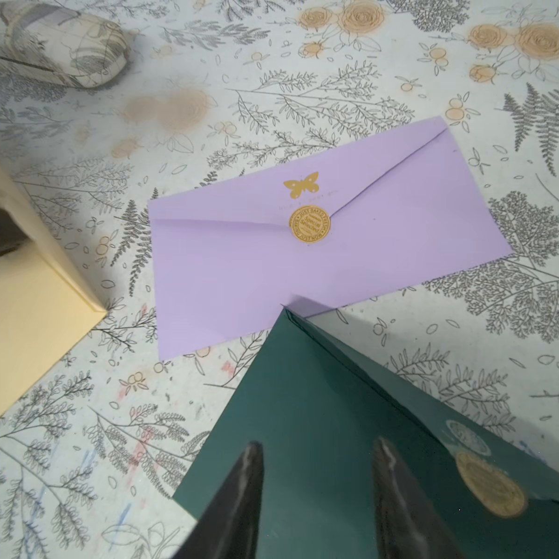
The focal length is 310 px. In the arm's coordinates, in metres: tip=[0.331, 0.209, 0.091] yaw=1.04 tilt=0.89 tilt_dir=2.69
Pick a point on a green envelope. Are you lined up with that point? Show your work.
Green envelope: at (334, 387)
Going straight down, the gripper lands at: (332, 447)
Error right in the image ≈ 0.002 m
Error up in the image ≈ 0.028 m
Image right, in the arm's axes = (cos(yaw), sin(yaw)) = (cos(1.04), sin(1.04)) = (0.506, 0.862)
Image up, in the arm's axes = (-sin(yaw), cos(yaw)) = (-0.862, 0.506)
Move = error right · image right + error up · image up = 0.002 · (0.506, 0.862) + 0.028 · (-0.862, 0.506) = (-0.023, 0.016) m
Target = tip + move = (0.331, 0.209) + (-0.023, 0.016) = (0.308, 0.225) m
Distance to move = √((-0.023)² + 0.016²) = 0.028 m
Lined up (within 0.02 m)? 0.028 ≥ 0.02, so no
